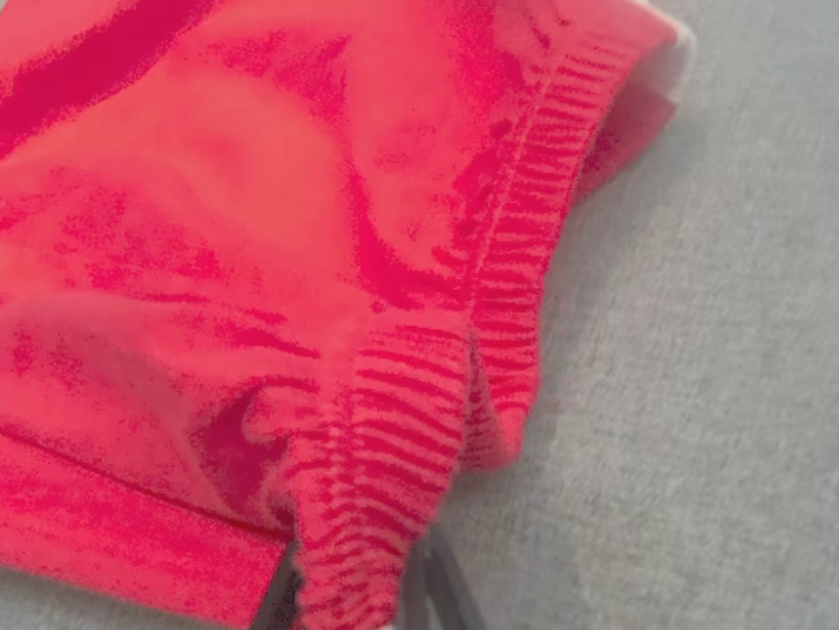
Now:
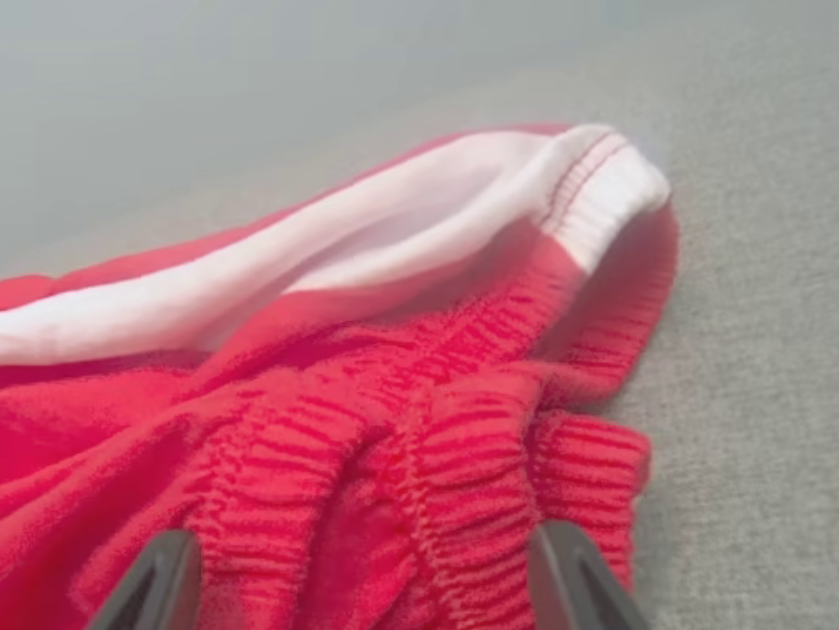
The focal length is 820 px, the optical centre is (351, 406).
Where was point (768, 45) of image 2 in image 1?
out of view
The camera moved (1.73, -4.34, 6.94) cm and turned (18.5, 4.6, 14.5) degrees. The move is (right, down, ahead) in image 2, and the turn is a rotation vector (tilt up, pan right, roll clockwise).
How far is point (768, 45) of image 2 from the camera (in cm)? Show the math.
Match in image 1: out of view, so can't triangulate
Depth by eye ≈ 23.5 cm
